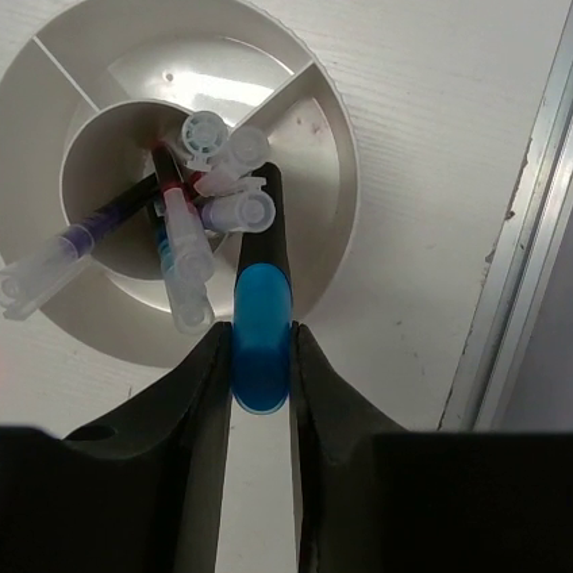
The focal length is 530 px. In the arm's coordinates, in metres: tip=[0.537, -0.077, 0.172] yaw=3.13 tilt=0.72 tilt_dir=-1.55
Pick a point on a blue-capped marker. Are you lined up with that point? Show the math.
Blue-capped marker: pixel (258, 276)
Going straight down, the gripper lands at: (263, 335)
Error right in the picture ≈ -0.001 m
Error up in the picture ≈ 0.017 m
Picture right, in the arm's axes = (cos(yaw), sin(yaw)) = (cos(3.13), sin(3.13)) = (-1.000, 0.012)
Picture up, in the arm's axes = (-sin(yaw), cos(yaw)) = (-0.012, -1.000)
Move = error right × picture right + error up × picture up = -0.001 × (-1.000, 0.012) + 0.017 × (-0.012, -1.000) = (0.001, -0.017) m
New position = tip + move = (0.537, -0.077) + (0.001, -0.017) = (0.538, -0.094) m
Length of the move = √(0.001² + (-0.017)²) = 0.017 m
Lined up (within 0.02 m)? 0.017 < 0.02, so yes
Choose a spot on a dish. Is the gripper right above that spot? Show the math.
Dish: pixel (22, 100)
Going straight down, the gripper lands at: (263, 335)
Error right in the picture ≈ -0.102 m
Error up in the picture ≈ 0.075 m
Picture right, in the arm's axes = (cos(yaw), sin(yaw)) = (cos(3.13), sin(3.13)) = (-1.000, 0.012)
Picture up, in the arm's axes = (-sin(yaw), cos(yaw)) = (-0.012, -1.000)
Move = error right × picture right + error up × picture up = -0.102 × (-1.000, 0.012) + 0.075 × (-0.012, -1.000) = (0.101, -0.076) m
New position = tip + move = (0.537, -0.077) + (0.101, -0.076) = (0.638, -0.153) m
Length of the move = √(0.101² + (-0.076)²) = 0.126 m
Lined up (within 0.02 m)? 0.126 ≥ 0.02, so no
